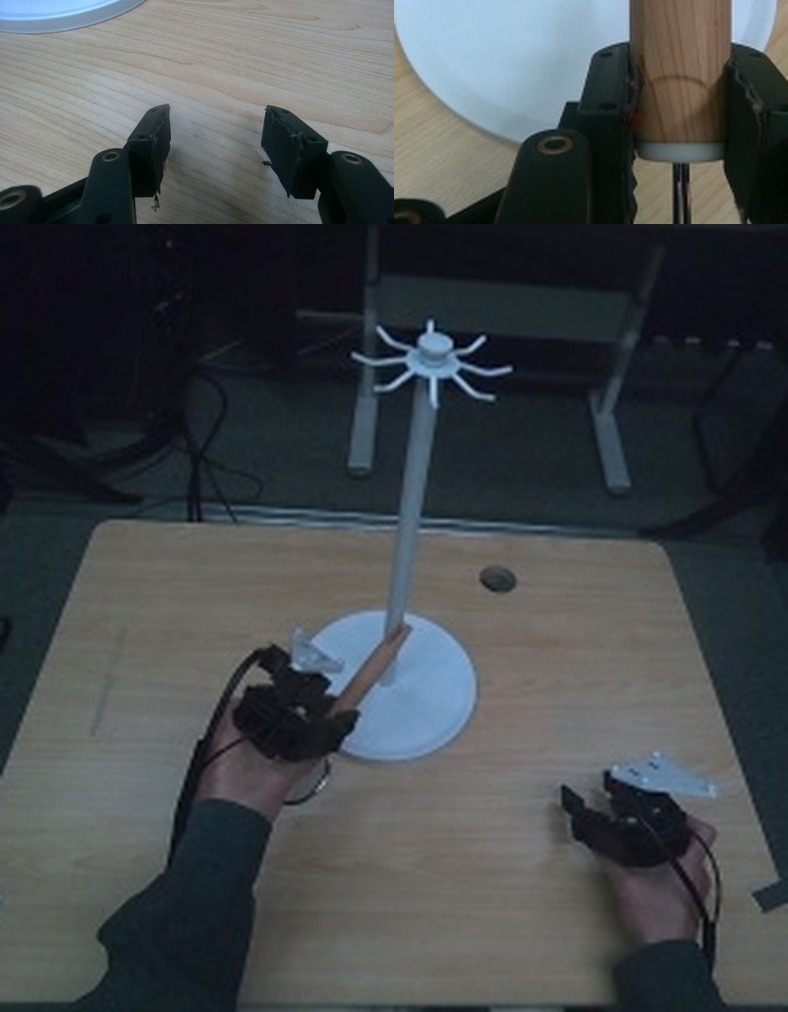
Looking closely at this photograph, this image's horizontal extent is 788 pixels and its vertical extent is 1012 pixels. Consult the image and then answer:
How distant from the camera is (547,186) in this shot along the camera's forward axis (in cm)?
6.5

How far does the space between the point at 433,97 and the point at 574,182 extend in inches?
6.79

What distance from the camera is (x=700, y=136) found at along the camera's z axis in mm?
94

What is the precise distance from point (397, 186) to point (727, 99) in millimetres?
167

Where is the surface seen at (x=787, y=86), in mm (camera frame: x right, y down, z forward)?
(40, -5, 82)

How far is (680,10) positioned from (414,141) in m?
0.164

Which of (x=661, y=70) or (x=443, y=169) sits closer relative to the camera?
(x=661, y=70)

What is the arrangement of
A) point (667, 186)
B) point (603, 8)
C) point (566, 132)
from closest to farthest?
1. point (566, 132)
2. point (667, 186)
3. point (603, 8)

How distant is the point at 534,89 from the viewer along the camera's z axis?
0.208m

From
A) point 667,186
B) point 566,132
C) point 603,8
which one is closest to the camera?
point 566,132

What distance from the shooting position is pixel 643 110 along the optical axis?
9.6cm

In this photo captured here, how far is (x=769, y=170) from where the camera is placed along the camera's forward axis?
77 mm

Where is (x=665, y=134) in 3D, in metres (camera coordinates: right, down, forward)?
(0.017, 0.005, 0.095)

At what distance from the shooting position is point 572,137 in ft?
0.248

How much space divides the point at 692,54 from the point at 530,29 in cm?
14.1

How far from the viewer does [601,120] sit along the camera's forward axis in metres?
0.077

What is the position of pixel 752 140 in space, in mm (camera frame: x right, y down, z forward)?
(31, 5, 78)

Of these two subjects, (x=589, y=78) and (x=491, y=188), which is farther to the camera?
(x=491, y=188)

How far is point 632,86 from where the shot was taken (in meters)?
0.092

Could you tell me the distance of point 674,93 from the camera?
3.67 inches

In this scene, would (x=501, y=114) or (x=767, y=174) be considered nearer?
(x=767, y=174)

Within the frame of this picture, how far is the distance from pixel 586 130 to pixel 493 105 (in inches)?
5.35

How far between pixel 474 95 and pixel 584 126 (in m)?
0.141
